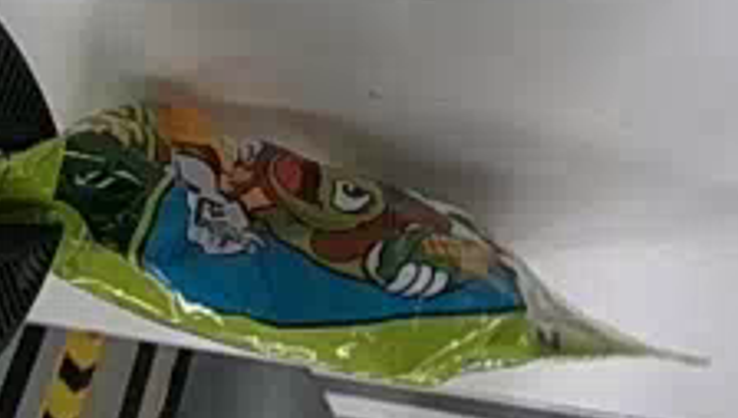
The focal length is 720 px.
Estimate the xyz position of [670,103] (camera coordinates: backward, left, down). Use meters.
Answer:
(-0.251, -0.099, -0.035)

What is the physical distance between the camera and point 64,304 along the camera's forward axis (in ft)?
1.997

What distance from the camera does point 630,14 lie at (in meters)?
0.220

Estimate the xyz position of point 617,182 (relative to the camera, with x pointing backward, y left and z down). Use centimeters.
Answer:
(-30.1, -9.8, -1.1)

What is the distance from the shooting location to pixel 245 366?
12.517 feet

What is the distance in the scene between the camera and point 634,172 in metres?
0.292

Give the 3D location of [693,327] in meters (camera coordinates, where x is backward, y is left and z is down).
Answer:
(-0.412, -0.172, 0.063)

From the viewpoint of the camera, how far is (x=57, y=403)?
220.7 cm

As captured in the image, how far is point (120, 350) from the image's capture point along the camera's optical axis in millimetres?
2511

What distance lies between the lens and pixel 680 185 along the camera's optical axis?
0.294 meters

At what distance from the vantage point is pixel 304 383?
12.877 feet

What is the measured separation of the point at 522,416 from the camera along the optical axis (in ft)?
12.123

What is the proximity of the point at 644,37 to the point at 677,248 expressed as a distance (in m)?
0.143
